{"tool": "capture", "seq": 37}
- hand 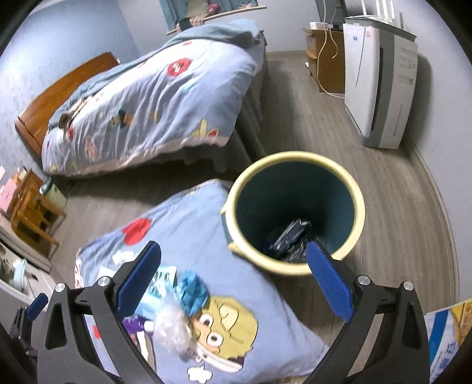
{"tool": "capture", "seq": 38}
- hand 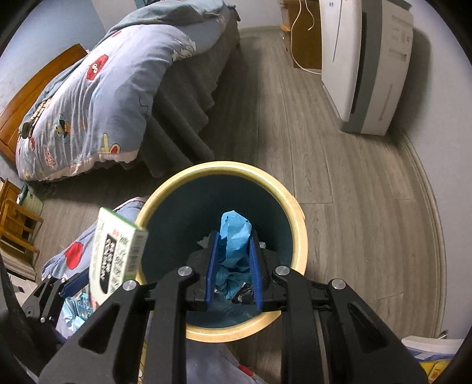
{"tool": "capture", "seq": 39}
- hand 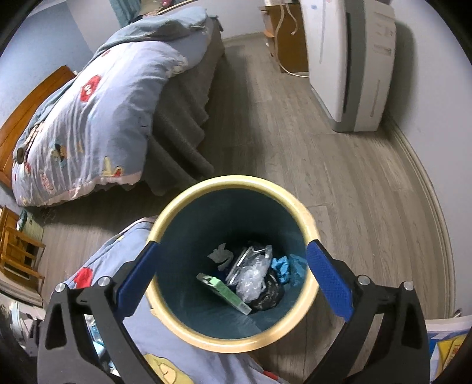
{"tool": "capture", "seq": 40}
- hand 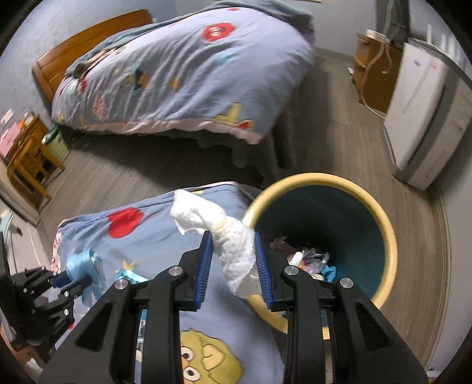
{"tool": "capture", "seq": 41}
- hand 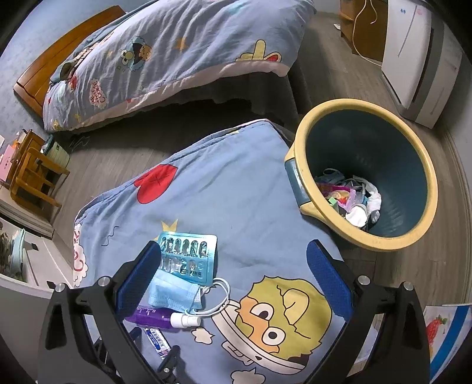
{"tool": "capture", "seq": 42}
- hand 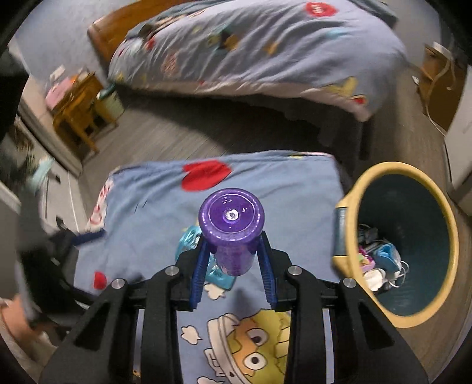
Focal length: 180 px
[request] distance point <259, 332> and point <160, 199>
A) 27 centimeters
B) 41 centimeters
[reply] A
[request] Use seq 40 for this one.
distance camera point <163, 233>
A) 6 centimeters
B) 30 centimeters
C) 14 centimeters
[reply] B
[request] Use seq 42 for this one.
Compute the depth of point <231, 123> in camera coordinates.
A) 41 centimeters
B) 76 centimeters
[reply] B
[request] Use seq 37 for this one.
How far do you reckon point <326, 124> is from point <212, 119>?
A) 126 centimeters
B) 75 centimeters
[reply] B
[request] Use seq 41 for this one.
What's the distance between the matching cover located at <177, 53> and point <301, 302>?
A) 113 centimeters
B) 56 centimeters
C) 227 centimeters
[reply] B
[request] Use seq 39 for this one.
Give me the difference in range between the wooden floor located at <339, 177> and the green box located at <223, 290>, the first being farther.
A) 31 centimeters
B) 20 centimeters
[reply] B
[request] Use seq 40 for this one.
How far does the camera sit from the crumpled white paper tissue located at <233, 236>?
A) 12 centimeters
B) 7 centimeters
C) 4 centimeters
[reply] A
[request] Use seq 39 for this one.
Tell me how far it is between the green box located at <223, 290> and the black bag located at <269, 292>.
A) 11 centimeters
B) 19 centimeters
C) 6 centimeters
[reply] A
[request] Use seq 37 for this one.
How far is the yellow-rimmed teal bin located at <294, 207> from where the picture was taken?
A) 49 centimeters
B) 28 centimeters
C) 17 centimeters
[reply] A
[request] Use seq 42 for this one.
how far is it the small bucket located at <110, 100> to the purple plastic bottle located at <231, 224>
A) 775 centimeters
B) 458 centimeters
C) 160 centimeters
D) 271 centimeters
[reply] C
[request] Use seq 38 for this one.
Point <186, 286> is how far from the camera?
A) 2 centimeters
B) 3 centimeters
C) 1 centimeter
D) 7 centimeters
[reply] D
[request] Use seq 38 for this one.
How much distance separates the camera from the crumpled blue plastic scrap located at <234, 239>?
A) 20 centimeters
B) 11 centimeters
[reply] B
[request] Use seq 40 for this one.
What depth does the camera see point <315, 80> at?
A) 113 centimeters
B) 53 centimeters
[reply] A
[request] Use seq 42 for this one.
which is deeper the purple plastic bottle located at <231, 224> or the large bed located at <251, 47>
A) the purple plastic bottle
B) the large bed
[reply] B
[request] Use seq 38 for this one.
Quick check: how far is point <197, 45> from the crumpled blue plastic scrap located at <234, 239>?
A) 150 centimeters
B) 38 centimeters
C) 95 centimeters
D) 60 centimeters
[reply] D
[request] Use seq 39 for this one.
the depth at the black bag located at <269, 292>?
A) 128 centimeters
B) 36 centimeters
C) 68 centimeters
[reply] B
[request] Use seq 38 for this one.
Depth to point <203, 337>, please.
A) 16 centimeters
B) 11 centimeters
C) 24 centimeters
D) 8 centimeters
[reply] A
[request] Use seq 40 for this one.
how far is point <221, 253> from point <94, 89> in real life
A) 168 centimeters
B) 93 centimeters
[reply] B
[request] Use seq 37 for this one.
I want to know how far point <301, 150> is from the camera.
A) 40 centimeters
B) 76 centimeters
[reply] B
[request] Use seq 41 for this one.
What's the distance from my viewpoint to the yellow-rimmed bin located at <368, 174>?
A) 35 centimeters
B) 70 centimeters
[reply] A
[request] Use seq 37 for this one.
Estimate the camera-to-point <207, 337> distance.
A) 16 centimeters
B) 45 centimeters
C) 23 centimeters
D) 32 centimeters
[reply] C
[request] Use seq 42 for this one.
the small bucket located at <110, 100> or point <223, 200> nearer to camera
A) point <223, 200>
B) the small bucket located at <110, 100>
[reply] A
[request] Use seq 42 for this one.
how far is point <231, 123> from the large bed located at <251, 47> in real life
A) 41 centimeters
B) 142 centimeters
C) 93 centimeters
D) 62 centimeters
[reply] A
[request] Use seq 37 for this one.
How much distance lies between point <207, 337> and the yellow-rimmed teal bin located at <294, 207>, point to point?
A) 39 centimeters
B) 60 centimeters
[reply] A
